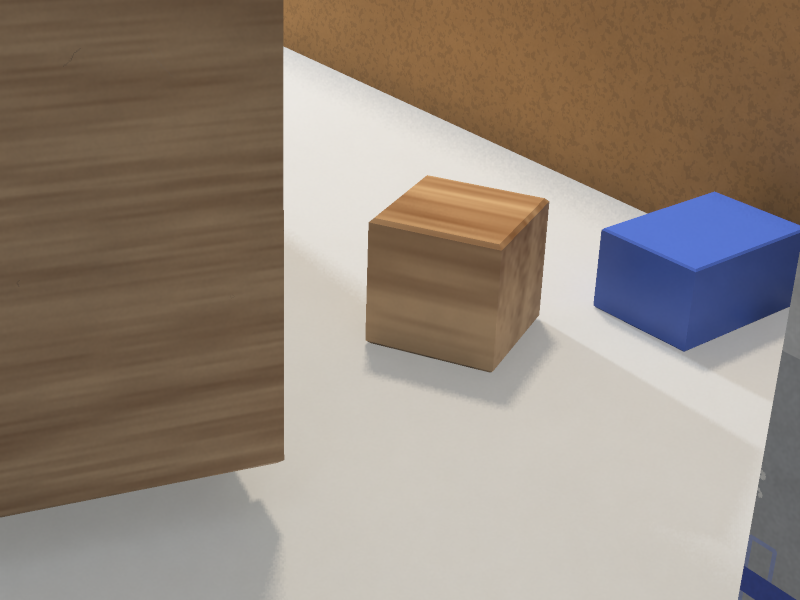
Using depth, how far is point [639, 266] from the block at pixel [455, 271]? 49 millimetres
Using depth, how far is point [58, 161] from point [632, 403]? 139 millimetres
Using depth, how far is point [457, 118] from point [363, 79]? 52 millimetres
